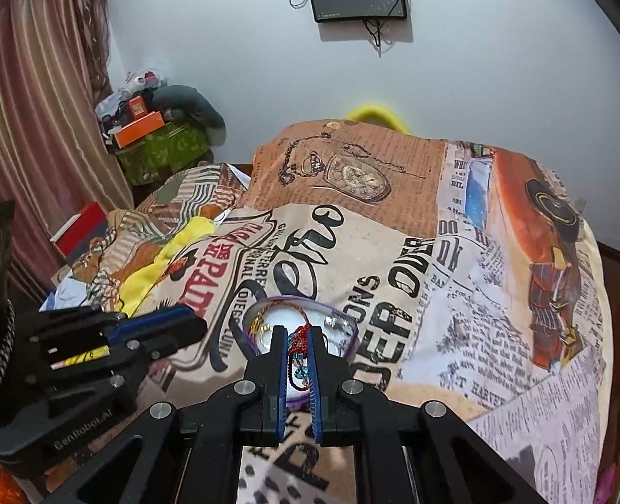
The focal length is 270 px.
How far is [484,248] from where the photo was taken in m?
0.321

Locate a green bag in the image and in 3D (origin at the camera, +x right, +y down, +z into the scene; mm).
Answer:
(153, 142), at (-832, -608, 1191)

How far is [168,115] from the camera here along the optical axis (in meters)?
1.192

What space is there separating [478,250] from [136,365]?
1.260 feet

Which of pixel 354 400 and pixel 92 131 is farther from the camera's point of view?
pixel 92 131

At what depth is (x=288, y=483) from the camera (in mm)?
128

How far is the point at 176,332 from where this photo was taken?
13.3 centimetres

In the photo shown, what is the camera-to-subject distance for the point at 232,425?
5.9 cm

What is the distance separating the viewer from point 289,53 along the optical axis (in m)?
1.058

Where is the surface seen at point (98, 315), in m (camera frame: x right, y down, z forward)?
(-0.130, 0.038, 0.125)

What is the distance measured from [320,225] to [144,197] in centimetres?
163.5

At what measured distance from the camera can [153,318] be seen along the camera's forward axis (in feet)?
0.444

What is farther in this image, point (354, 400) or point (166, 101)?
point (166, 101)

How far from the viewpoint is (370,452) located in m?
0.050

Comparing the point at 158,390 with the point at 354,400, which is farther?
the point at 158,390

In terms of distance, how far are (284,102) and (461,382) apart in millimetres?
1438

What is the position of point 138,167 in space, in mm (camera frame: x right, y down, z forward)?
(-1014, -531, 1324)

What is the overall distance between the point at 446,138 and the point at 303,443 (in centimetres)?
133.1
